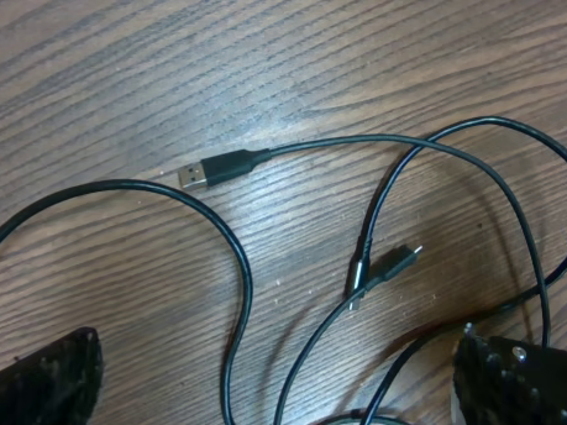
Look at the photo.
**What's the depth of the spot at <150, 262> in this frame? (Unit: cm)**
Its depth is about 21.4 cm.

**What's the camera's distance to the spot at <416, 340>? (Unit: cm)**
24.3 cm, roughly.

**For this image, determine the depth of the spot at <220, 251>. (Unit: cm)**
Its depth is about 22.1 cm.

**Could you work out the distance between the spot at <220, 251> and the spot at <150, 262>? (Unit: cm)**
They're about 3.8 cm apart.

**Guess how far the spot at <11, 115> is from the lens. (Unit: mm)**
Approximately 201 mm.

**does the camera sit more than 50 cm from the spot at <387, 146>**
no

